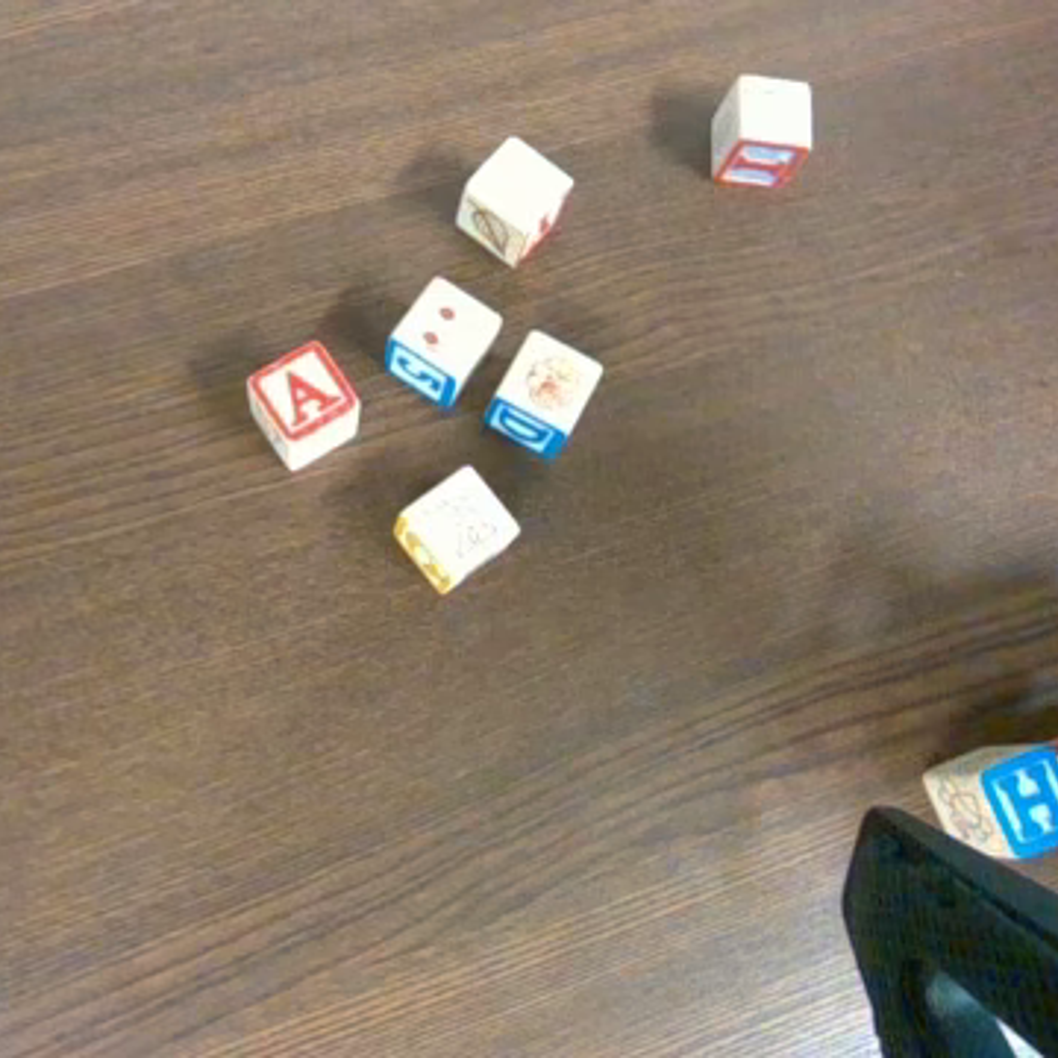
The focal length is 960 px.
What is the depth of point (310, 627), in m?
0.349
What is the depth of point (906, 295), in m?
0.408
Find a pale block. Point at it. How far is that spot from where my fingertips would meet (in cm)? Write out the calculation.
Where the fingertips would meet: at (378, 868), depth: about 9.5 cm
Pale block: at (454, 530), depth: about 33.1 cm
Ahead = object depth - fingertip depth = 33.1 - 9.5 = 23.6 cm
Right of the fingertips: about 2.4 cm
Down from the fingertips: about -3.4 cm
Straight-line distance = sqrt(ahead^2 + right^2 + down^2) = sqrt(23.6^2 + 2.4^2 + (-3.4)^2) = 24.0 cm
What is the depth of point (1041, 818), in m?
0.317
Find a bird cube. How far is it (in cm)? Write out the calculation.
Position in the image: (518, 189)
Edge pixels: (482, 241), (546, 160)
Size in the image = sqrt((546 - 482)^2 + (241 - 160)^2) = 103 px
True size: about 3.9 cm
Depth = focal length * true size / size in the image = 960 * 3.9 / 103 = 36.3 cm
